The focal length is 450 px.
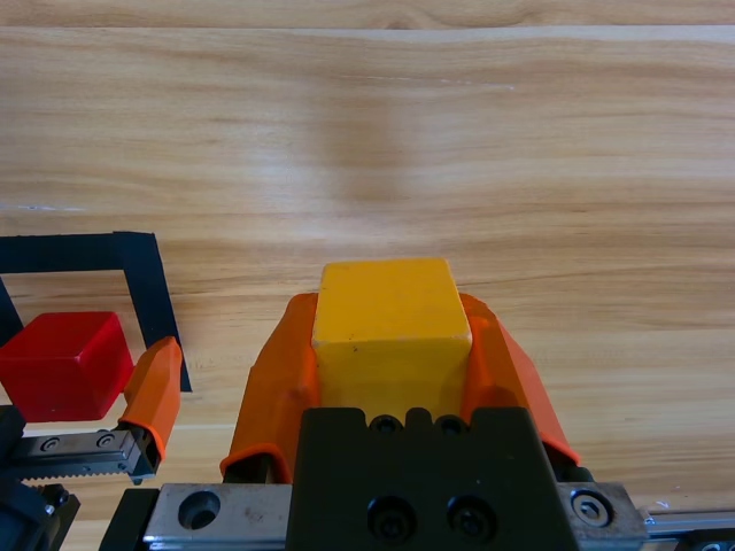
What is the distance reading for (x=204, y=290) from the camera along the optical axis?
0.235 metres

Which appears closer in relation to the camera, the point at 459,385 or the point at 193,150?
the point at 459,385

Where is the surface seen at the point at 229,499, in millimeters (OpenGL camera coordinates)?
(-24, -37, -76)

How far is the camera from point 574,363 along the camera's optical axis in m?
0.272

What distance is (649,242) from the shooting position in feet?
0.769

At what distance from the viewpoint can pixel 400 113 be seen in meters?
0.197

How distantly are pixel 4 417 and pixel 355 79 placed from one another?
18.9 centimetres

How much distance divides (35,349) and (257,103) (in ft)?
0.497

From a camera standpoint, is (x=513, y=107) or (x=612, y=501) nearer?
(x=612, y=501)

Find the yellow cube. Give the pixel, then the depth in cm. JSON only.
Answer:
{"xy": [392, 317], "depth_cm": 11.8}

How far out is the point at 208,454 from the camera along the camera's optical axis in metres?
0.295

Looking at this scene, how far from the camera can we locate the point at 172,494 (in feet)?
0.254

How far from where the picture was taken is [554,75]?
192 millimetres

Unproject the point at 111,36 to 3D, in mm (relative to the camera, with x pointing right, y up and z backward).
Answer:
(-101, 99, -177)

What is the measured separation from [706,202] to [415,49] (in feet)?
0.547

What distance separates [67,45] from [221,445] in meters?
0.232

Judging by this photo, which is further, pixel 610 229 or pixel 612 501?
pixel 610 229

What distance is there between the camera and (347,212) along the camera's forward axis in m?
0.218
